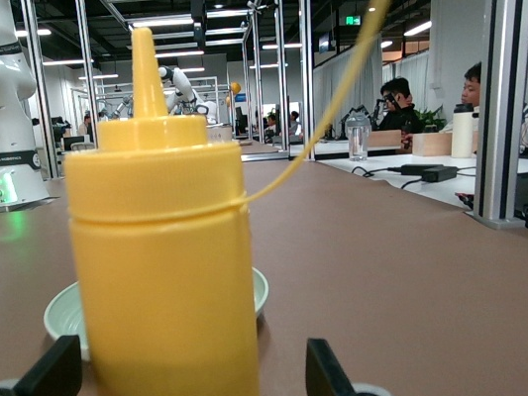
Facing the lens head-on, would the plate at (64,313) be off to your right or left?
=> right
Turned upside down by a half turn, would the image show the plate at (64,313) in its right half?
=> yes
